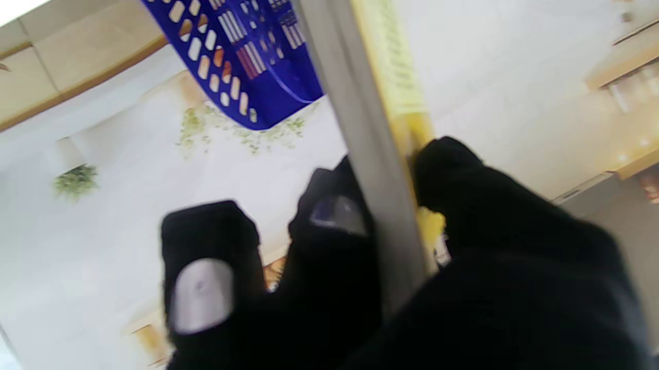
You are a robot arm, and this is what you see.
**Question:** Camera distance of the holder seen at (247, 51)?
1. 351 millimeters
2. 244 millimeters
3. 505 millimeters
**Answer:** 1

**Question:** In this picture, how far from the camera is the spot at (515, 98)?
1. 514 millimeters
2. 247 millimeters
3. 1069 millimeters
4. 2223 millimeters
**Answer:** 1

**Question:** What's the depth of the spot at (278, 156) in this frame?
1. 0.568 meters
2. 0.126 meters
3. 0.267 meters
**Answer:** 1

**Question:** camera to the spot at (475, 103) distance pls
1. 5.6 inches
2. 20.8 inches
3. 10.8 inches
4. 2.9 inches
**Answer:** 2

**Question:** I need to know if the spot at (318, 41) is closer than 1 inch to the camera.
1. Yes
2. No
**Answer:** 2

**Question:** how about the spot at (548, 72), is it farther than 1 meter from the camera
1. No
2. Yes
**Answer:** 1

